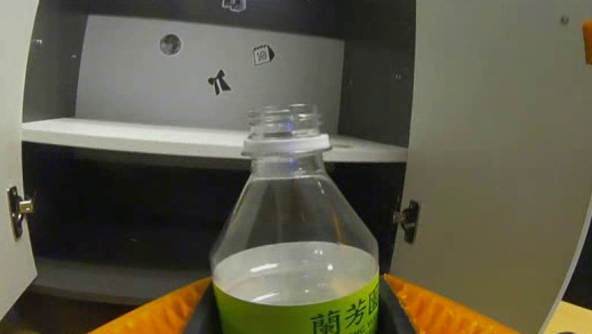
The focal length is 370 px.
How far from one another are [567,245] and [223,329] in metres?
0.275

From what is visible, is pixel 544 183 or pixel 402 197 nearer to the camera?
pixel 544 183

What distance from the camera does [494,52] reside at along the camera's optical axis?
312mm

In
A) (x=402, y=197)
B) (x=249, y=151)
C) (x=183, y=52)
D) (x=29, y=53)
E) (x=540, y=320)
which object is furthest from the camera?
(x=183, y=52)

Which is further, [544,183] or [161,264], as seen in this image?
[161,264]

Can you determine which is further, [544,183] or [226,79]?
[226,79]

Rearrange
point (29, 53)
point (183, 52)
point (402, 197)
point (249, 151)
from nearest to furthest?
point (249, 151) < point (29, 53) < point (402, 197) < point (183, 52)

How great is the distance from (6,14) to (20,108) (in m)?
0.121

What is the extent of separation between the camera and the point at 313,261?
0.365 ft

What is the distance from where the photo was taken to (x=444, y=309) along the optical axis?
11.4 centimetres

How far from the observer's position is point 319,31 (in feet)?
2.203

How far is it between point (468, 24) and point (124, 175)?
23.86 inches

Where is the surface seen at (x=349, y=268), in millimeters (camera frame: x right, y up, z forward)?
(17, -37, 113)

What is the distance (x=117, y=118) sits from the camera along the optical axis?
60.4 cm

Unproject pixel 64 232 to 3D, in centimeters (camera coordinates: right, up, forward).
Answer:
(-37.6, -13.9, 50.9)

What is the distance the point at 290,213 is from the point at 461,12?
14.55 inches

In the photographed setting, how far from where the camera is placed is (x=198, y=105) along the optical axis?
0.644 meters

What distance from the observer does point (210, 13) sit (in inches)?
23.67

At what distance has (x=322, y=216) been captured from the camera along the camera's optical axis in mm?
117

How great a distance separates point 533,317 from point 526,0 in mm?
337

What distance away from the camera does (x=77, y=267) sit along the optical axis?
1.365ft

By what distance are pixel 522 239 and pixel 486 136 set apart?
0.124 meters

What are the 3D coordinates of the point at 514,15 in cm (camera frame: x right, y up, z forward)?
(21.4, 15.6, 27.7)
